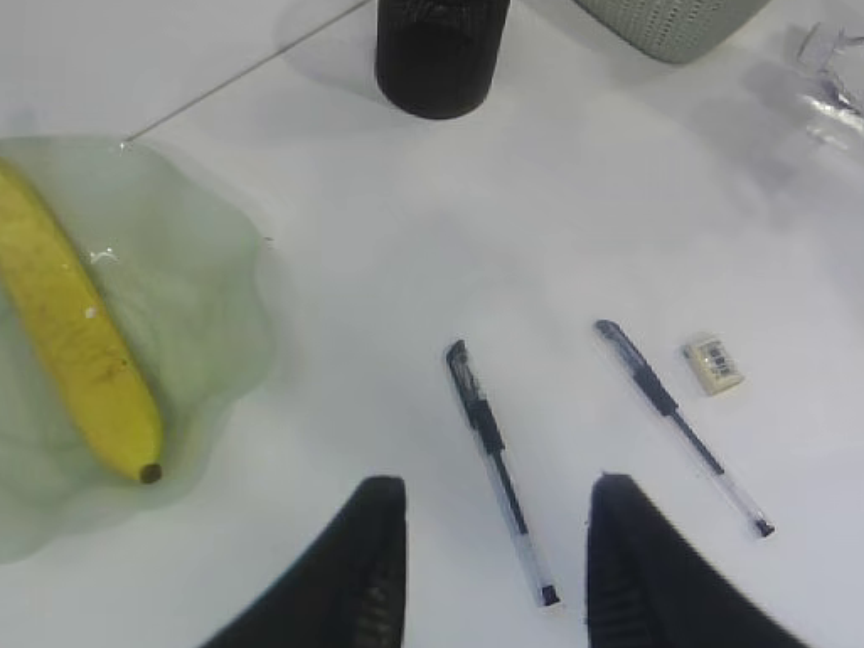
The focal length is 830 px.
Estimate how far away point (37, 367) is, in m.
0.43
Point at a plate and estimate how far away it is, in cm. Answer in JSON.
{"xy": [170, 253], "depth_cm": 44.8}
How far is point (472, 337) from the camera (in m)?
0.48
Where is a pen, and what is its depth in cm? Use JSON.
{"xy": [645, 379], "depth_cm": 48.2}
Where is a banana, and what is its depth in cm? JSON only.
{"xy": [81, 349], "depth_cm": 40.3}
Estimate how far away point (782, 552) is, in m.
0.45
